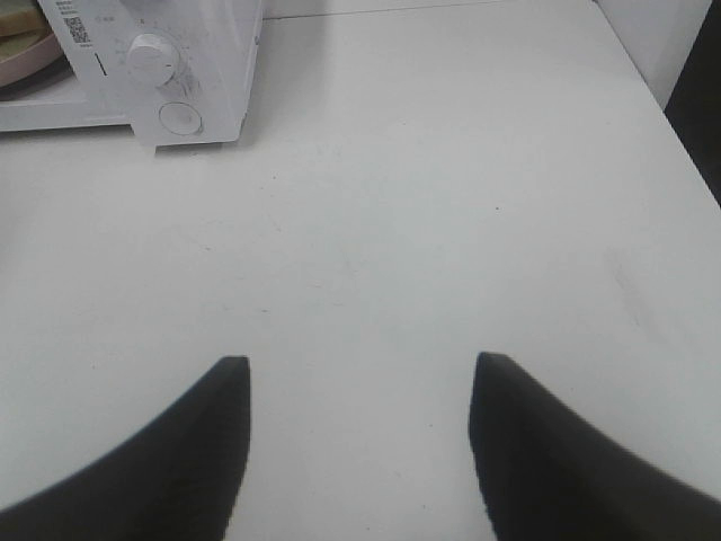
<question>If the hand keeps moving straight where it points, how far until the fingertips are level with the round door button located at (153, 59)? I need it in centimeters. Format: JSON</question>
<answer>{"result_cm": 36.1}</answer>
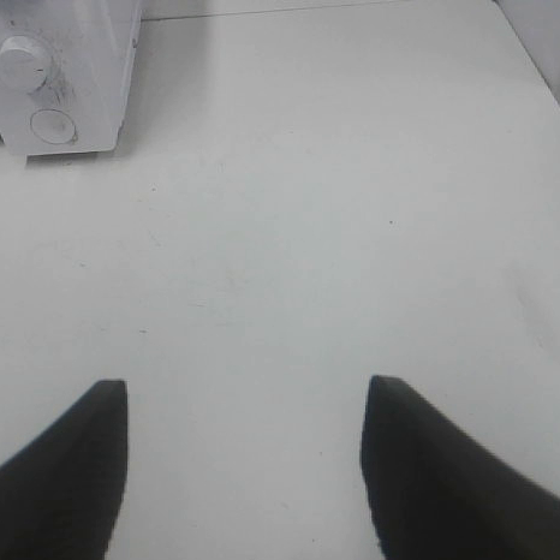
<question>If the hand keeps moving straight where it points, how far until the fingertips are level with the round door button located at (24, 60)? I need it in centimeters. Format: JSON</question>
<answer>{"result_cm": 36.0}</answer>
